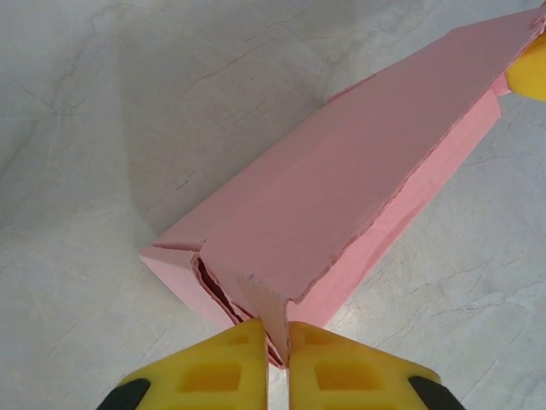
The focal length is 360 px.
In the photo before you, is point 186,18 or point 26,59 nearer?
point 26,59

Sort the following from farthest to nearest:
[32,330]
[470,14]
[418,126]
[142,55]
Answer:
[470,14]
[142,55]
[32,330]
[418,126]

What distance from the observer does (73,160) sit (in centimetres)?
18.1

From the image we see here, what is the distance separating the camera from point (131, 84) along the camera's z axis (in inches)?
7.72

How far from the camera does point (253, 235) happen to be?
96mm

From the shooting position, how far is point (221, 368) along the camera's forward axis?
70 mm

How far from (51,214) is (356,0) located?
0.25 metres

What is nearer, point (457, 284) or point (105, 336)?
point (105, 336)

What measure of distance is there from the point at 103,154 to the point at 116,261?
5.6cm

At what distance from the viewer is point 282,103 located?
233 millimetres

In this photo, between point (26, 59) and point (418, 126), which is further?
point (26, 59)

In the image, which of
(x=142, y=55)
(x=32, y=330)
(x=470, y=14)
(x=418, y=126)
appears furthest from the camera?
(x=470, y=14)

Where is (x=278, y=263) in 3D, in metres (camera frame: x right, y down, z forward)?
(0.001, 0.013, 0.080)

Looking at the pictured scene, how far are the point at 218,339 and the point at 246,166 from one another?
0.15 m

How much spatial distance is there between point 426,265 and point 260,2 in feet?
0.72

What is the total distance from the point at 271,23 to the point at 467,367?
29.0cm

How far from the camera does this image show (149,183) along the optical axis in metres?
0.20

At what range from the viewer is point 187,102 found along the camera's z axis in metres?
0.21

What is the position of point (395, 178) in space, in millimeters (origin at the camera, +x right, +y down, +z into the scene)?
(29, -6, 84)

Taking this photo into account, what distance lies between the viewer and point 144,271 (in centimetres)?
19.0

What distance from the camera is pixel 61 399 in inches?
6.66

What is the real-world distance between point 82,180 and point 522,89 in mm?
204

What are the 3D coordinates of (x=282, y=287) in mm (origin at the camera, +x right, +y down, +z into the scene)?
(2, 16, 72)
